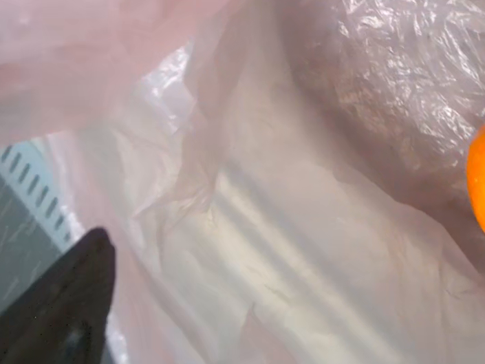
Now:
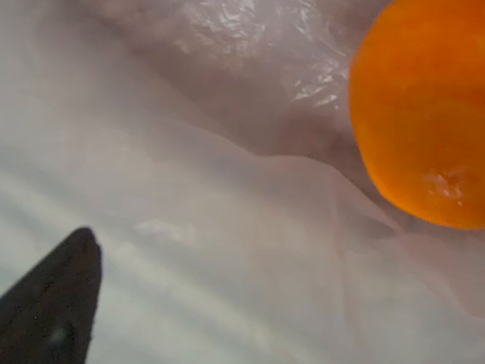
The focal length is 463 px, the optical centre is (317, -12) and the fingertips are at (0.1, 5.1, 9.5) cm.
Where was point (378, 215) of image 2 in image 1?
[474, 264]
